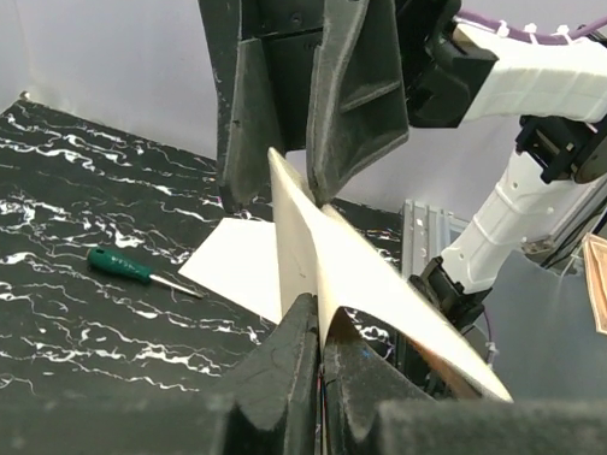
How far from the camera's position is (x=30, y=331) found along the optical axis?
0.63 meters

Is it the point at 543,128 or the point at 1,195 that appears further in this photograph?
the point at 1,195

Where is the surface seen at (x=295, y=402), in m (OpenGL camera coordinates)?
(-0.001, -0.025, -0.075)

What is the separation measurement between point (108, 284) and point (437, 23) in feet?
1.83

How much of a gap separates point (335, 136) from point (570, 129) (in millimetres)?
411

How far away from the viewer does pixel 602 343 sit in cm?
85.5

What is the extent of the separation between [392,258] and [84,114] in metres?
0.59

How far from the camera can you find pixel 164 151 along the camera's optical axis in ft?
3.03

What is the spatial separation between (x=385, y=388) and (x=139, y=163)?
0.87 m

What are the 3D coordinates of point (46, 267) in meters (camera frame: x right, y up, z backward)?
(-0.339, -0.054, -0.699)

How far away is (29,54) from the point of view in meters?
0.91

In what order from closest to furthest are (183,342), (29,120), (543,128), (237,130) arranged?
(237,130), (543,128), (183,342), (29,120)

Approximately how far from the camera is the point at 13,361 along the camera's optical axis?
23.71 inches

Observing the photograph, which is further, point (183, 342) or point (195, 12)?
point (195, 12)

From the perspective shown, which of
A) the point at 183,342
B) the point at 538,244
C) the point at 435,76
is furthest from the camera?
the point at 538,244

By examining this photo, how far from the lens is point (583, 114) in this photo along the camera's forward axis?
0.46m

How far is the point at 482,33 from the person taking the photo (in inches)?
15.09

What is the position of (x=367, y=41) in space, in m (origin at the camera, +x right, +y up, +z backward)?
(0.026, 0.074, -0.207)

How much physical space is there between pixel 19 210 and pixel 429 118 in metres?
0.64

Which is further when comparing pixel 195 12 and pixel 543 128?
pixel 195 12

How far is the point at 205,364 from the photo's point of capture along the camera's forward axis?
65.7cm

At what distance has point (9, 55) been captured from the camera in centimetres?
87.2

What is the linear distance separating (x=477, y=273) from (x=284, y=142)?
0.47 m
